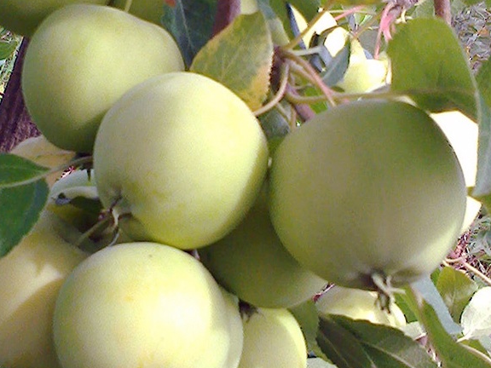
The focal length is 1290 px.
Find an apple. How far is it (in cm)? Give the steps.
Position in the image: (368, 193)
Edges: (269, 181), (464, 205)
Size in the image = √((464 - 269)² + (205 - 181)²) = 196 px
Actual size ≈ 6.1 cm
Distance = focal length × actual size / size in the image = 1290 × 6.1 / 196 = 40.1 cm
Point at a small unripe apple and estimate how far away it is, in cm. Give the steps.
Position in the image: (145, 330)
Edges: (56, 300), (237, 361)
Size in the image = √((237 - 56)² + (361 - 300)²) = 191 px
Actual size ≈ 6.1 cm
Distance = focal length × actual size / size in the image = 1290 × 6.1 / 191 = 41.2 cm
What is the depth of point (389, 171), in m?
0.398
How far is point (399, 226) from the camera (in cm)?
39.8
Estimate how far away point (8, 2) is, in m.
0.480
